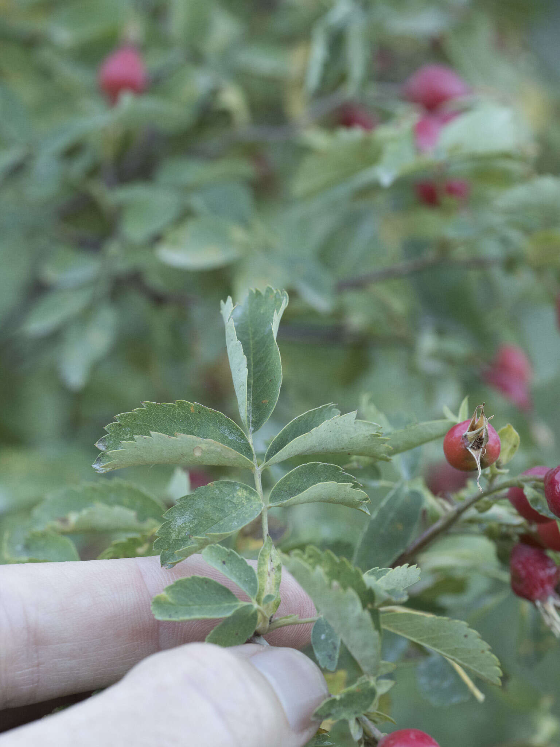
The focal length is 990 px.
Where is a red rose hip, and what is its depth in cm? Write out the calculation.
Location: (472, 444)
Edges: (456, 468), (487, 418)
Size in pixels = sqrt((487 - 456)^2 + (468 - 418)^2) = 59 px
Actual size ≈ 1.1 cm
Depth = focal length * actual size / size in pixels = 990 * 1.1 / 59 = 18.5 cm
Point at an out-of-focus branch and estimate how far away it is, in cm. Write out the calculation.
Location: (417, 268)
Edges: (337, 285), (502, 258)
Size in pixels = sqrt((502 - 337)^2 + (285 - 258)^2) = 167 px
Actual size ≈ 5.7 cm
Depth = focal length * actual size / size in pixels = 990 * 5.7 / 167 = 33.8 cm
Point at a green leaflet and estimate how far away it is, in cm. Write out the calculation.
Location: (172, 438)
Edges: (96, 443), (245, 437)
Size in pixels = sqrt((245 - 96)^2 + (443 - 437)^2) = 149 px
Actual size ≈ 2.7 cm
Depth = focal length * actual size / size in pixels = 990 * 2.7 / 149 = 17.9 cm
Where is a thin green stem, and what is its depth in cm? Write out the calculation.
Location: (455, 516)
Edges: (393, 564), (530, 476)
Size in pixels = sqrt((530 - 393)^2 + (564 - 476)^2) = 163 px
Actual size ≈ 3.2 cm
Depth = focal length * actual size / size in pixels = 990 * 3.2 / 163 = 19.4 cm
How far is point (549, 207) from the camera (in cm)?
28.5
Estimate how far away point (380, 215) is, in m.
0.377
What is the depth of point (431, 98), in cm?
34.1
